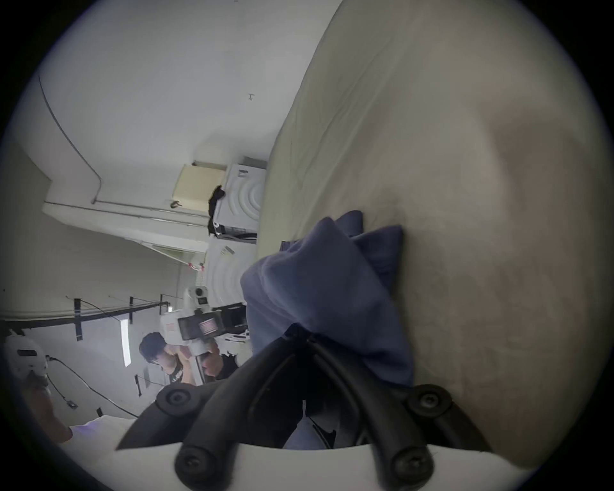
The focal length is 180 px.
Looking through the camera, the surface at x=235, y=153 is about 139.8 centimeters away.
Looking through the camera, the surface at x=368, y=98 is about 10.0 centimeters away.
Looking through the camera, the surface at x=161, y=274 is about 518.3 centimeters away.
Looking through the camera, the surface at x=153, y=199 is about 179.9 centimeters away.
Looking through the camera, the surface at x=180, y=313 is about 24.3 centimeters away.
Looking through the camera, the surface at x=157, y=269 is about 513.7 centimeters away.
